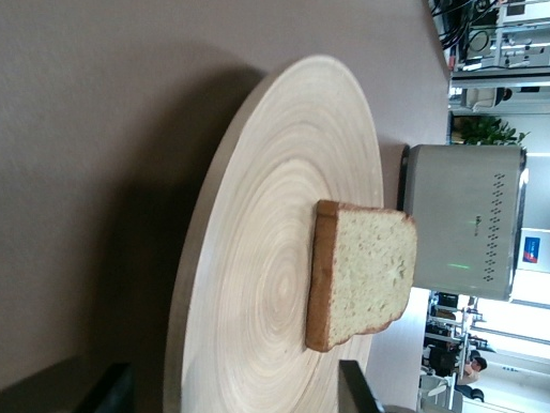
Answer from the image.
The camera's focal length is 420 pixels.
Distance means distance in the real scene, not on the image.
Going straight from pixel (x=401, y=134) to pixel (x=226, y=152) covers 22 inches.
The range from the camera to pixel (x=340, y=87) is 11 inches.
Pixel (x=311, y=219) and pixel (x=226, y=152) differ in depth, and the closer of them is pixel (x=226, y=152).
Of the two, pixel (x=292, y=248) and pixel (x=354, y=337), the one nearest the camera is pixel (x=292, y=248).
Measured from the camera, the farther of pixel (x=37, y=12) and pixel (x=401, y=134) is pixel (x=401, y=134).
